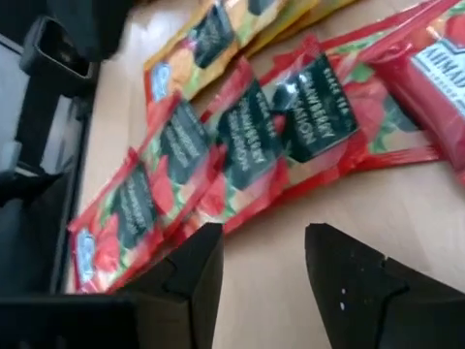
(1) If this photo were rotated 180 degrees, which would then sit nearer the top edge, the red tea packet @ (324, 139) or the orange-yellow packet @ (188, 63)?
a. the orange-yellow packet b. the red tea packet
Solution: b.
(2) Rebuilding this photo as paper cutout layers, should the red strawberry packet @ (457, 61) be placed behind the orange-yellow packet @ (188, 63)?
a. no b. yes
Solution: a.
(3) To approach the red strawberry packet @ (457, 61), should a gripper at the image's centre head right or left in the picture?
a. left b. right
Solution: b.
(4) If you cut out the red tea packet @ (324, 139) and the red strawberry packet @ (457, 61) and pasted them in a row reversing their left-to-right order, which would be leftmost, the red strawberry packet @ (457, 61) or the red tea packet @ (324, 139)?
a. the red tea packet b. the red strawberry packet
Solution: b.
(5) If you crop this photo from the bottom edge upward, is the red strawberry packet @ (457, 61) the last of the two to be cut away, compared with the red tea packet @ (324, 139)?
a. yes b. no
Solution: a.
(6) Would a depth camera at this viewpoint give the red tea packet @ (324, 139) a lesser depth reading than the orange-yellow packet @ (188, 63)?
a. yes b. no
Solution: a.
